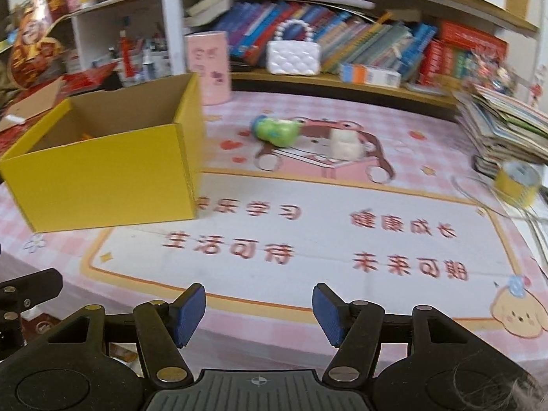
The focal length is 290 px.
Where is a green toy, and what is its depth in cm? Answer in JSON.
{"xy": [275, 132], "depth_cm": 42.1}
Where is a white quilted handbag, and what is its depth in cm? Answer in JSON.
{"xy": [293, 55], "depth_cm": 60.3}
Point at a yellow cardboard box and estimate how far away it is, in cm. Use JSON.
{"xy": [107, 183], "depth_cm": 27.6}
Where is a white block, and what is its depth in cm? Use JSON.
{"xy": [344, 145], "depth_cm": 39.9}
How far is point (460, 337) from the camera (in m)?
0.063
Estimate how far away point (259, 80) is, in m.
0.679
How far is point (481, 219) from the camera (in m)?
0.312
